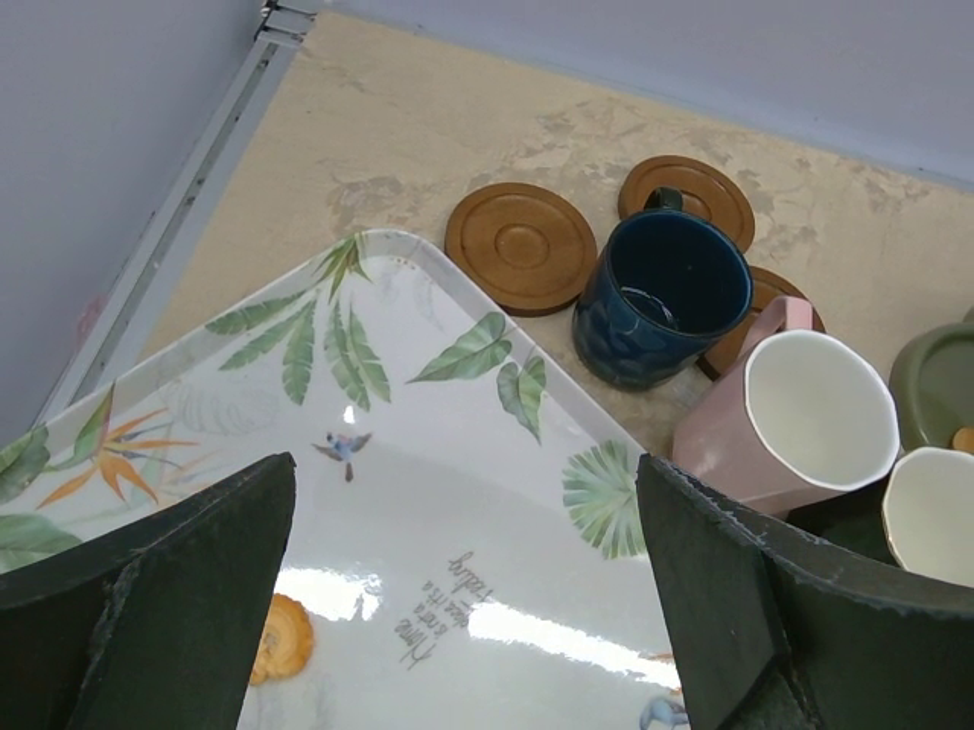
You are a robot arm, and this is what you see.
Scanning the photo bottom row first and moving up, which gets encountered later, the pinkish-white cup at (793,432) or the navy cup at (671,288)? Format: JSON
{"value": "the navy cup"}
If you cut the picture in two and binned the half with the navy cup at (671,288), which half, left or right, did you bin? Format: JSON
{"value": "right"}
